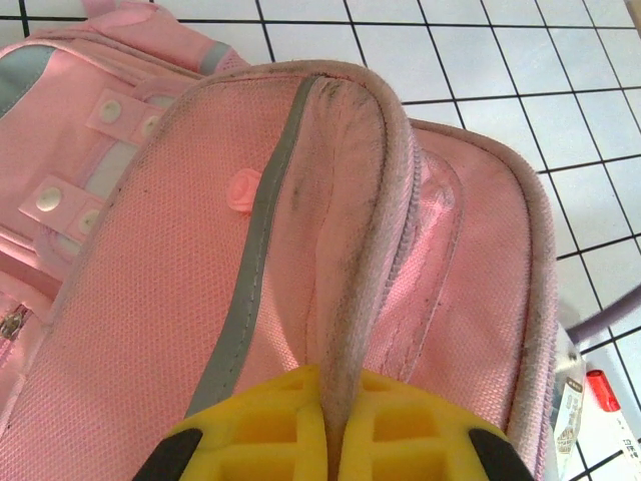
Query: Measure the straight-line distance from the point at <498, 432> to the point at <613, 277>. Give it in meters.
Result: 0.500 metres
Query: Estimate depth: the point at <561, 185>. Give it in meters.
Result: 0.465 metres
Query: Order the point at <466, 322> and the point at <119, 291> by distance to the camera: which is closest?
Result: The point at <466, 322>
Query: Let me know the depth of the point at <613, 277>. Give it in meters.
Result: 0.455 metres
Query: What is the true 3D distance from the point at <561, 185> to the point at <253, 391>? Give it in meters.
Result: 0.500 metres
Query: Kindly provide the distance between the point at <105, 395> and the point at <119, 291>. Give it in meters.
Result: 0.039 metres
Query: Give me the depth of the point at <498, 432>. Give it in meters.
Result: 0.065 metres
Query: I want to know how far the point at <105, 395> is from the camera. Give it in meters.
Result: 0.146 metres
